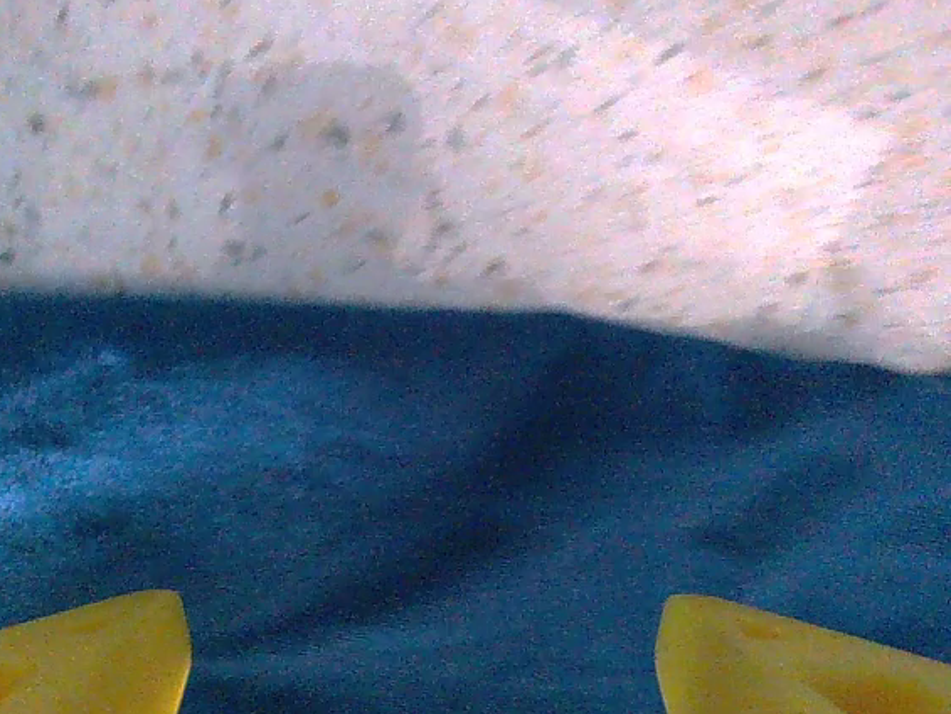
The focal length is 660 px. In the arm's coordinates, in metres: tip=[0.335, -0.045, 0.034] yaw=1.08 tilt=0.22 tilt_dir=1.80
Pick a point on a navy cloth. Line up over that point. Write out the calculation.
Navy cloth: at (425, 522)
Where the gripper would land: (401, 548)
Offset right in the image: about 0.003 m
Offset up in the image: about 0.004 m
Image right, in the arm's axes = (cos(yaw), sin(yaw)) = (cos(1.08), sin(1.08)) = (0.471, 0.882)
Image up, in the arm's axes = (-sin(yaw), cos(yaw)) = (-0.882, 0.471)
Move = offset right * image right + offset up * image up = 0.003 * (0.471, 0.882) + 0.004 * (-0.882, 0.471) = (-0.002, 0.005) m
Goal = tip + move = (0.335, -0.045) + (-0.002, 0.005) = (0.333, -0.040) m
Length of the move = sqrt((-0.002)^2 + 0.005^2) = 0.005 m
Lined up to begin with (within 0.02 m)? 0.005 < 0.02, so yes
